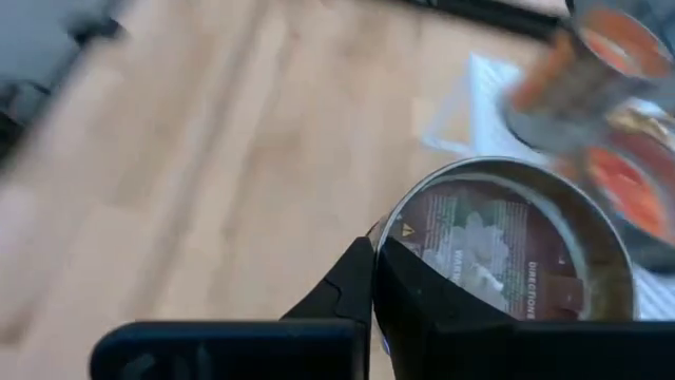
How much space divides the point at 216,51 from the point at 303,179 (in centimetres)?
23.0

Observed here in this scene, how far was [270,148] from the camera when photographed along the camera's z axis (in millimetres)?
416

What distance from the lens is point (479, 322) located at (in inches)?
2.24

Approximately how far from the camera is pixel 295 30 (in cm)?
52.1

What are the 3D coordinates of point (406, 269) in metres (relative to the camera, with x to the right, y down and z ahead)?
(0.016, 0.018, 0.080)

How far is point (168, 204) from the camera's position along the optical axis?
36.0 cm

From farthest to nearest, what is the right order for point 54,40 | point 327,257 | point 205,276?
point 54,40 > point 327,257 > point 205,276

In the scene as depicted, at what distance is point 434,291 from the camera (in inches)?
2.69

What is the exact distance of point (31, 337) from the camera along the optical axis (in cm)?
28.9

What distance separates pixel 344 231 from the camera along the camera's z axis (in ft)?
1.268

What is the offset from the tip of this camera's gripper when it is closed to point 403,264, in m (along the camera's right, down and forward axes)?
(0.005, -0.001, -0.026)

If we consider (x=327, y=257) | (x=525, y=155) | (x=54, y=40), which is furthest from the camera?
(x=54, y=40)

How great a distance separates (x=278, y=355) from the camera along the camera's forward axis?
35 millimetres

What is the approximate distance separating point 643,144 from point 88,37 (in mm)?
587

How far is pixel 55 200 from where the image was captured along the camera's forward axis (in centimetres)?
33.9

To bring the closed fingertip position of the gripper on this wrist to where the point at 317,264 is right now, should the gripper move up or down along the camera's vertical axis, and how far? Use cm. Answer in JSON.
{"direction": "down", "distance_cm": 5.8}

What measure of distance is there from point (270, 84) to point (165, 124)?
14.3 centimetres

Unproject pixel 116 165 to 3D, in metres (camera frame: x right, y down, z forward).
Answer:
(-0.241, -0.029, 0.368)

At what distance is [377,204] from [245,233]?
0.156 m

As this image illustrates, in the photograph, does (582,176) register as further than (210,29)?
No

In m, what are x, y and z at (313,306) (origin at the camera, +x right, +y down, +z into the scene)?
(-0.004, 0.021, 0.063)

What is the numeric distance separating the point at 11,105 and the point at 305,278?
0.342m

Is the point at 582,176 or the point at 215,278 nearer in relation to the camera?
the point at 582,176

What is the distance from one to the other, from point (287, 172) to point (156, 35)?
27.4 cm

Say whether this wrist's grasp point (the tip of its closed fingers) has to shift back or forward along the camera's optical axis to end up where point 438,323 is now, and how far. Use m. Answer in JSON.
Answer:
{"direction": "back", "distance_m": 0.052}

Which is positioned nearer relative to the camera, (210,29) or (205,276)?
(205,276)

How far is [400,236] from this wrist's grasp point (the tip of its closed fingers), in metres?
0.014
